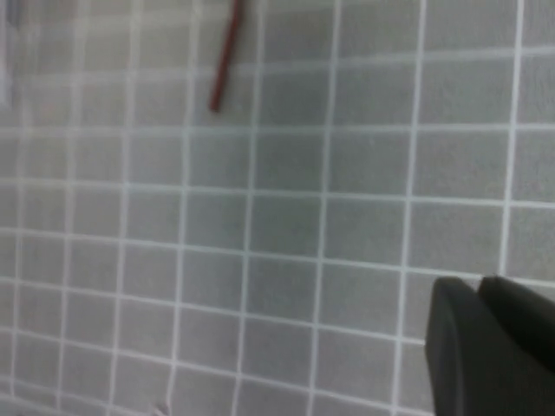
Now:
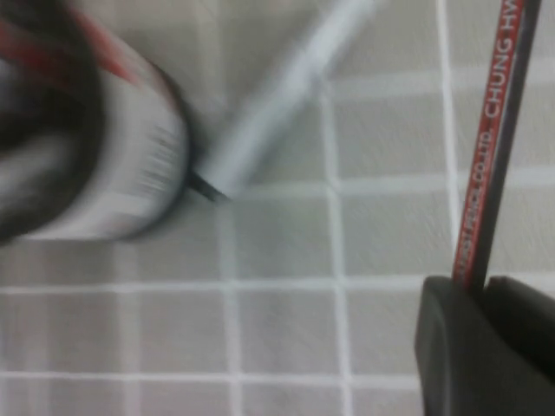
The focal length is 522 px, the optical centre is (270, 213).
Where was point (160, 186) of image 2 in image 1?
out of view
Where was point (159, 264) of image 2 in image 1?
out of view
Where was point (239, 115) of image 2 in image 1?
out of view
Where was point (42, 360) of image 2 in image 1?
[31, 20]
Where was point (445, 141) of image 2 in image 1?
out of view
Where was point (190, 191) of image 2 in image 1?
out of view
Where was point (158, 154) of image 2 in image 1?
out of view
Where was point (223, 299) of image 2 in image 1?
out of view
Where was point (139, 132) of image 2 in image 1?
out of view
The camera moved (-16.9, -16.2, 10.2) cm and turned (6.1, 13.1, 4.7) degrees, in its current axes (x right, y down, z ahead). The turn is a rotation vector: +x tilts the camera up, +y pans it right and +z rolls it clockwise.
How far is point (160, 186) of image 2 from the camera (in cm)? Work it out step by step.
In image 1: out of view, so can't triangulate
Depth ~ 21.8 cm
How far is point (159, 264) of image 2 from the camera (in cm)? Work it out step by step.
In image 1: out of view, so can't triangulate
Depth ~ 25.3 cm
